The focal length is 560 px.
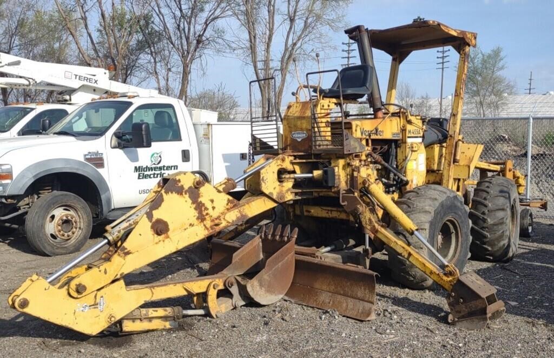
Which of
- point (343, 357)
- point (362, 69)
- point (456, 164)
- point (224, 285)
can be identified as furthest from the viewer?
point (456, 164)

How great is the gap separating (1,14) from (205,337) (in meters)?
23.2

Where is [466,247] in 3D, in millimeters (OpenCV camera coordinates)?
(2199, 799, 6527)

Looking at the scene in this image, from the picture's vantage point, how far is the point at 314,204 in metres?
6.64

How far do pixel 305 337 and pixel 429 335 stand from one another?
1075mm

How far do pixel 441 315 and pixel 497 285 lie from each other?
156 cm

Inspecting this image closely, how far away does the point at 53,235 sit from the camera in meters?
8.05

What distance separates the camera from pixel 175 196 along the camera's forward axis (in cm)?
475

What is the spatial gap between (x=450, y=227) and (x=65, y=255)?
530cm

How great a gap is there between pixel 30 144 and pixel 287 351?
5.49 m

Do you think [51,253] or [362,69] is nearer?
[362,69]

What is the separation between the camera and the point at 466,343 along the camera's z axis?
4.67 meters

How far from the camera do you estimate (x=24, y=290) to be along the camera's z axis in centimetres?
408

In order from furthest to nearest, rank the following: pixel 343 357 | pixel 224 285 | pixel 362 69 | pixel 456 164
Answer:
pixel 456 164 > pixel 362 69 > pixel 224 285 > pixel 343 357

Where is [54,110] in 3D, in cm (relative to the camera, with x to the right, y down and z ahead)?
(-493, -153, 1247)

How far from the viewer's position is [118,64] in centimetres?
2031

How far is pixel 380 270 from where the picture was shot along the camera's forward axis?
21.3 ft

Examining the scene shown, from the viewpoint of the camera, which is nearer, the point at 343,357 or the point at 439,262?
the point at 343,357

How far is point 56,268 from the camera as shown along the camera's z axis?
24.1 ft

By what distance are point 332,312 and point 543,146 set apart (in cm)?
895

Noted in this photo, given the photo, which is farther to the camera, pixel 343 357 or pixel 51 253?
pixel 51 253

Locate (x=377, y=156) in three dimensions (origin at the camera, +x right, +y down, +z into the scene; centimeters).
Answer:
(114, -26, 632)

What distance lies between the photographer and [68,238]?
8133 mm
